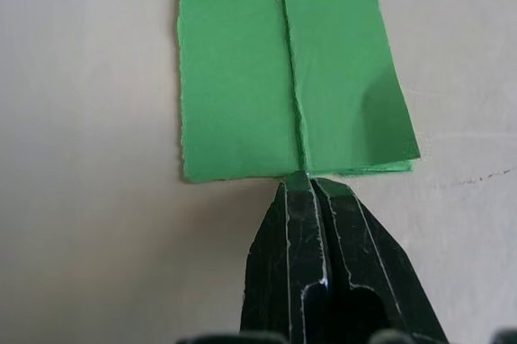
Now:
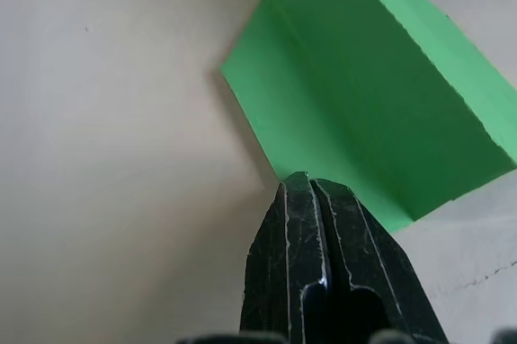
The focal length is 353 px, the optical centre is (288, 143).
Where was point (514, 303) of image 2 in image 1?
[501, 202]
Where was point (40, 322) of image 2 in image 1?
[92, 159]
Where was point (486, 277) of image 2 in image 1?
[481, 179]
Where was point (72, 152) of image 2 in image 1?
[117, 18]
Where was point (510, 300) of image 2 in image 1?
[497, 199]
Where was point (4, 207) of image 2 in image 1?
[56, 60]
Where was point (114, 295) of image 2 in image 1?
[157, 147]
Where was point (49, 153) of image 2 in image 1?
[95, 16]
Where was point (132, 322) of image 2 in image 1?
[173, 170]
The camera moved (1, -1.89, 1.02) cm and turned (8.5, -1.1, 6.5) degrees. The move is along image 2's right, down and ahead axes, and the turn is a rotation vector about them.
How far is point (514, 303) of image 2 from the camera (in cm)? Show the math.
Same point in image 1: (501, 202)
Lens distortion: small
Without the rotation = (501, 202) rotated by (-8.5, 1.1, -6.5) degrees = (526, 232)
Disparity in y = 232 - 303 = -71 px
Pixels from centre = 232 - 143 = 89 px
Depth = (focal length · move down - pixels from centre · move ahead) / disparity = (353 · (-1.89) - 89 · 1.02) / (-71) = (-667.17 - 90.78) / (-71) = -757.95 / (-71) = 10.7 cm
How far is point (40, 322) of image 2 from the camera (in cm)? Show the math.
Same point in image 1: (92, 159)
Lens distortion: too large to triangulate
Depth by eye ≈ 8.3 cm
